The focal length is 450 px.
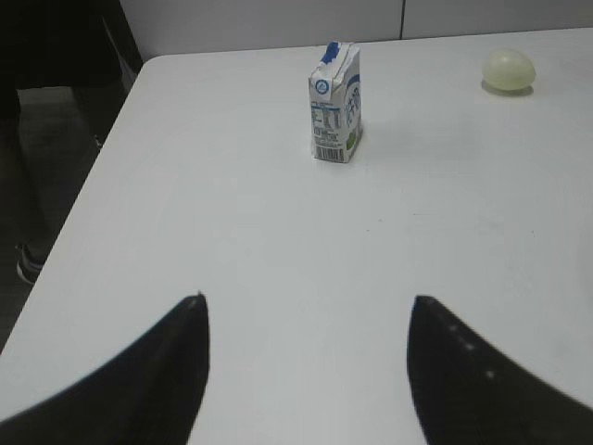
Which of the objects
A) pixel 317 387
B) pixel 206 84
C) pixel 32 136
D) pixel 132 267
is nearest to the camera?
pixel 317 387

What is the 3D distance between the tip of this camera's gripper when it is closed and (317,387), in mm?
251

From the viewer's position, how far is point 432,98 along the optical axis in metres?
0.585

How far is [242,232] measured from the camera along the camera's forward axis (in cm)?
45.8

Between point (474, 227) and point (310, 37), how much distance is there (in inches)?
15.93

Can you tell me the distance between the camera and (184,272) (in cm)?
43.1

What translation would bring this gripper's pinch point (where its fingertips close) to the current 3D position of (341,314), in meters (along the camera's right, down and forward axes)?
(0.034, 0.057, 0.268)

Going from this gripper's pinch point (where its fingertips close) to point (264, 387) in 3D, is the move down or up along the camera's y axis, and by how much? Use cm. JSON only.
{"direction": "down", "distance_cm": 10.5}

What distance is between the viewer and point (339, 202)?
0.476 meters

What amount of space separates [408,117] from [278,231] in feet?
0.766

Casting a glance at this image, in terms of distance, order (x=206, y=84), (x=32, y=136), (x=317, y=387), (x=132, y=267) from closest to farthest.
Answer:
1. (x=317, y=387)
2. (x=132, y=267)
3. (x=206, y=84)
4. (x=32, y=136)

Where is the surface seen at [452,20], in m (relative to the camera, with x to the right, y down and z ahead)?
(0.225, -0.277, 0.672)

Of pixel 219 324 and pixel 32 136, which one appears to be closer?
pixel 219 324

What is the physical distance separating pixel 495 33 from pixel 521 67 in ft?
0.567

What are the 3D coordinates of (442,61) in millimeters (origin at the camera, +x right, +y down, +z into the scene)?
(201, -208, 642)

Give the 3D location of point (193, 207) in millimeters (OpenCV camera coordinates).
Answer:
(-114, -3, 487)

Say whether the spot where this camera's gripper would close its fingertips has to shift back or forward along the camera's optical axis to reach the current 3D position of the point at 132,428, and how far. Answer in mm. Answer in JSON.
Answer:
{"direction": "back", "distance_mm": 47}

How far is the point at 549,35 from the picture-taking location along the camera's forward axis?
2.192 ft

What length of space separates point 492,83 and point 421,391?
0.538 meters

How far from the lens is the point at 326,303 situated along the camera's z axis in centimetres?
39.7

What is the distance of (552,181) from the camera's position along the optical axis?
47.3 cm

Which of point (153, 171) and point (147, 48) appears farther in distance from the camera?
point (147, 48)

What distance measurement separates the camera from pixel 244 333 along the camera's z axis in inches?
15.09

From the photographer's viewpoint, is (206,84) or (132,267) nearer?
(132,267)

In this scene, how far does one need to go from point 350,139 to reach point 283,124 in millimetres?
108

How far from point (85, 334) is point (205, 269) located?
0.371ft

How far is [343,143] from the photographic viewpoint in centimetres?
48.8
